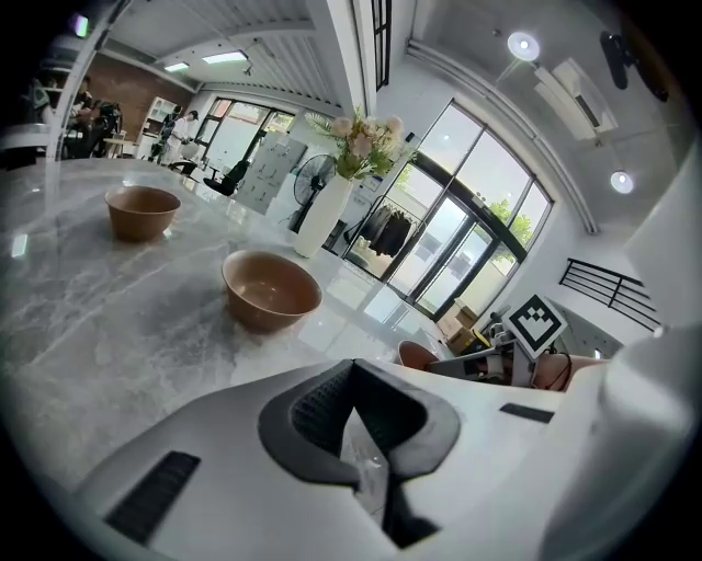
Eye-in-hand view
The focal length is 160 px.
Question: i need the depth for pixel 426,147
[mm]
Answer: Looks like 2693 mm.

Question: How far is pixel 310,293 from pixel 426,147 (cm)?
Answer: It comes to 402.1 cm.

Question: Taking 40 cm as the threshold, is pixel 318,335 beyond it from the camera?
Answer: No.

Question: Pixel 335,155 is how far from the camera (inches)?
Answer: Roughly 105.5 in.

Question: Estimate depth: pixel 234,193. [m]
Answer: The camera is 2.840 m from pixel 234,193.

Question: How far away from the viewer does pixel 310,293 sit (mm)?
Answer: It's 215 mm away.

